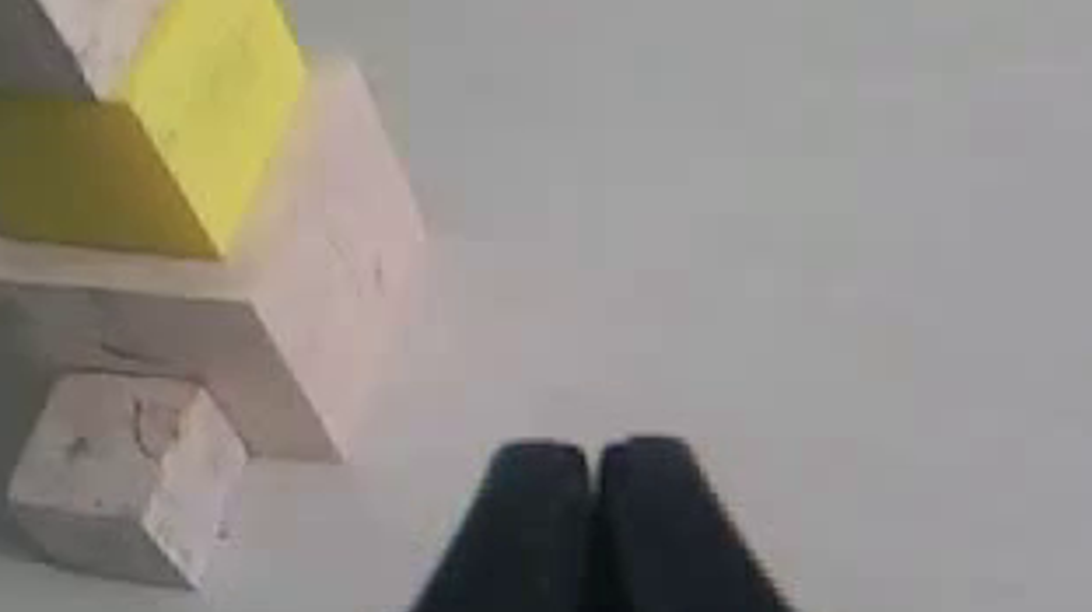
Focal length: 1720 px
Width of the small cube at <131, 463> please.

Probably around 0.05 meters.

